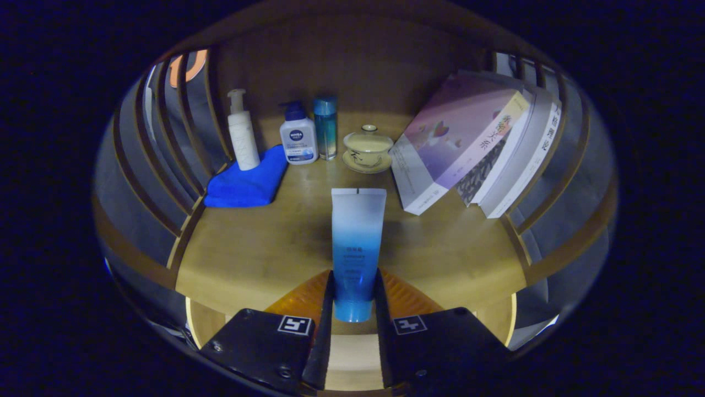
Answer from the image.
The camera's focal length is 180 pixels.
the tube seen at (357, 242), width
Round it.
roughly 3cm
